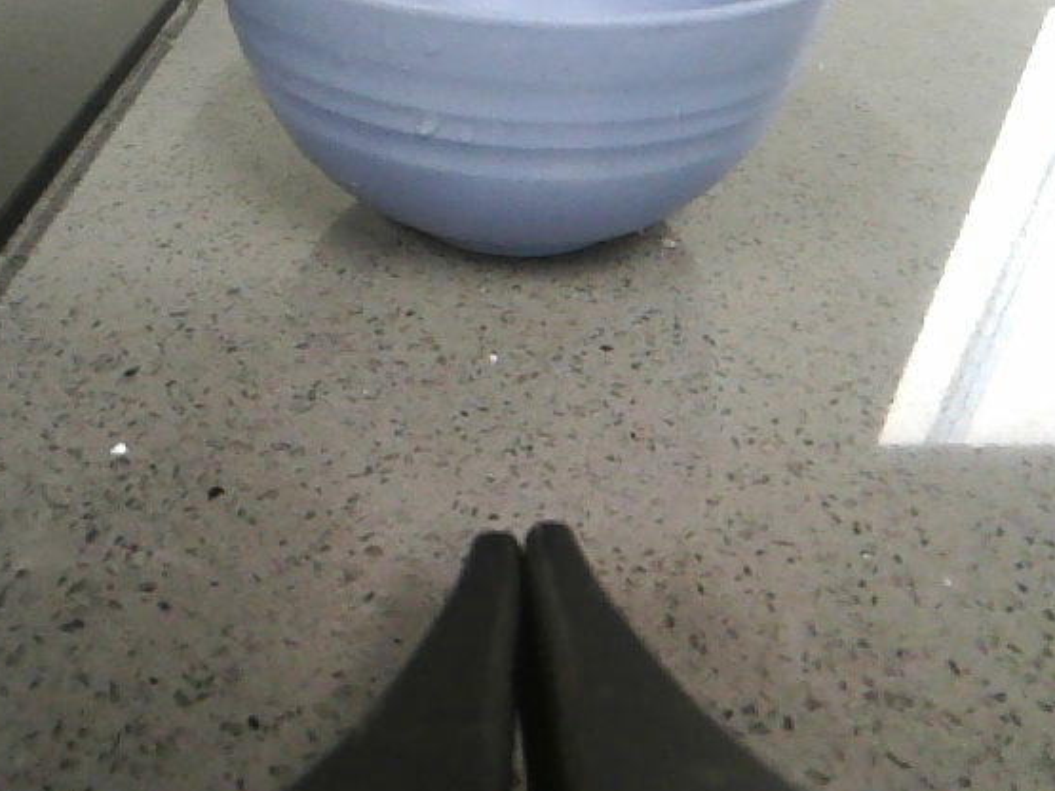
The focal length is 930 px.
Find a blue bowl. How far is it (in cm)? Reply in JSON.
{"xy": [523, 71], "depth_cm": 17.3}
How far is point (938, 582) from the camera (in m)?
0.164
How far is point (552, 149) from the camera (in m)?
0.186
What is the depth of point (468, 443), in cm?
18.4
